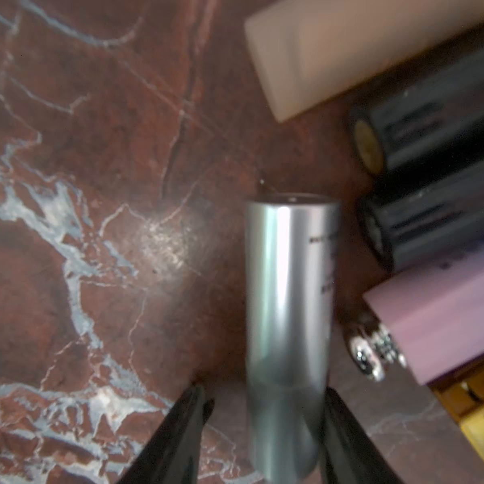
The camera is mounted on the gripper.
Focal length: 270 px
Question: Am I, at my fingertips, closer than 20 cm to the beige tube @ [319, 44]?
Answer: Yes

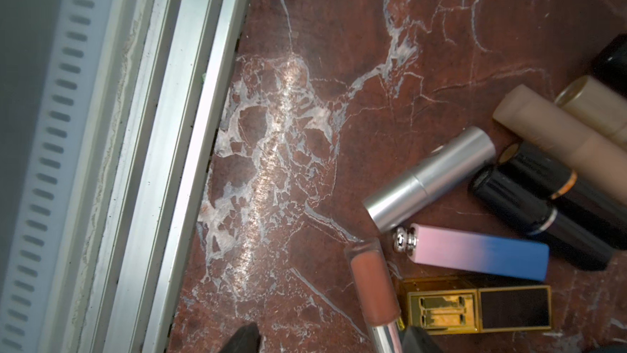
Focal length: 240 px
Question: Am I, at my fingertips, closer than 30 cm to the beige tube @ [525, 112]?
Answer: Yes

